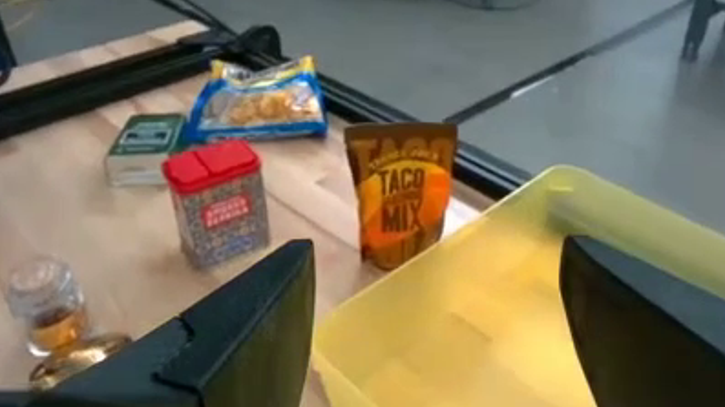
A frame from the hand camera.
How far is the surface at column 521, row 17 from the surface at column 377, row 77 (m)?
Best guess: 1.101 m.

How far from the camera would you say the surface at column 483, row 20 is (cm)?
The surface at column 483, row 20 sits about 320.4 cm away.

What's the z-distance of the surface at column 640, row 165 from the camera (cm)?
Depth: 208.4 cm.

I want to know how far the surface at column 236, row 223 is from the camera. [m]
Approximately 0.459 m.

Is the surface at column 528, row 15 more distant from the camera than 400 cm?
No

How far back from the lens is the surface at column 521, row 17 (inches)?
It's roughly 127.8 in from the lens.

